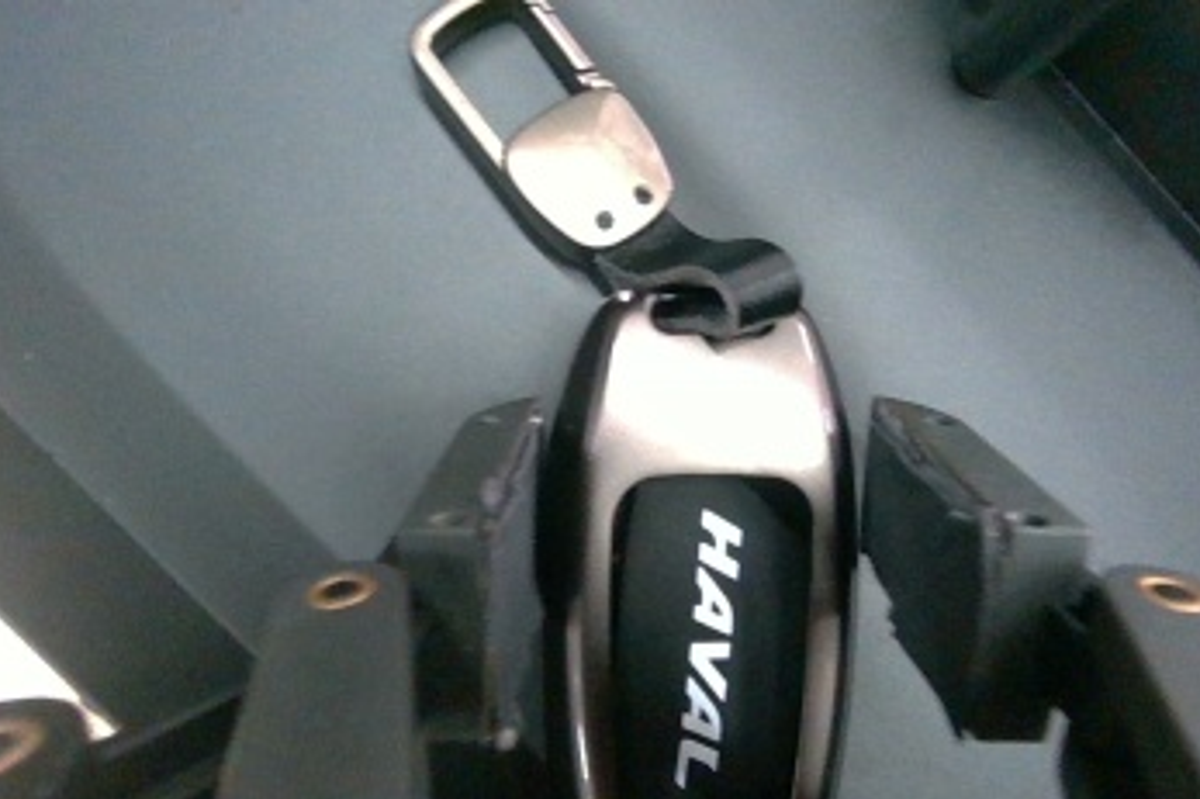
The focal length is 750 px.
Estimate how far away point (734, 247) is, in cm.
8.5
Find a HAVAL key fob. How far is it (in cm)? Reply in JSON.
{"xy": [696, 548], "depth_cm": 8.3}
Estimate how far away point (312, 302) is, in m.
0.108
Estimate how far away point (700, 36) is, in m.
0.117
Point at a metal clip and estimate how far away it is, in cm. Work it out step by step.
Location: (579, 164)
Opposite edges: (488, 161), (597, 71)
Size in pixels = sqrt((597 - 488)^2 + (161 - 71)^2) = 141 px
Physical size: about 2.1 cm
Distance = focal length * physical size / size in pixels = 750 * 2.1 / 141 = 11.2 cm
